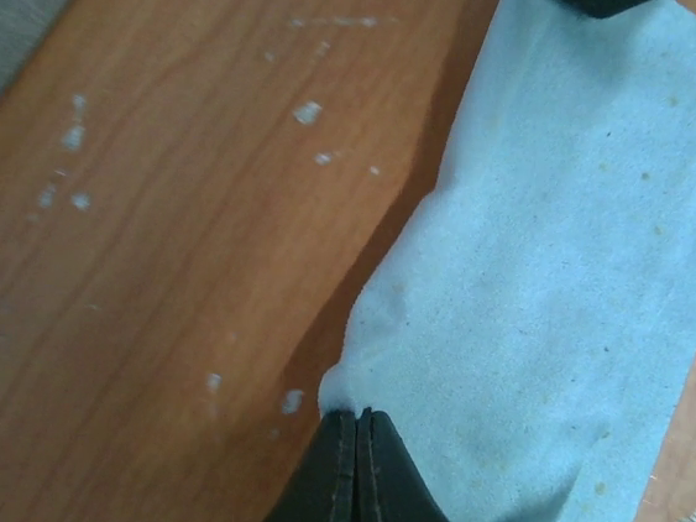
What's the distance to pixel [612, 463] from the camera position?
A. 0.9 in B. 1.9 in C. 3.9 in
C
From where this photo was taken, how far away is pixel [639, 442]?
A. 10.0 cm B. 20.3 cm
A
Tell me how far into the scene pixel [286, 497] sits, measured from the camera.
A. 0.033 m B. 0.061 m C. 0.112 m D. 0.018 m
B
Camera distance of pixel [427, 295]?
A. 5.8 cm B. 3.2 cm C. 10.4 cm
C
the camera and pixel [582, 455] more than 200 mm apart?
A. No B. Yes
A
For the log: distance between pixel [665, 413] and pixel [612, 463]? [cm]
1.5 cm
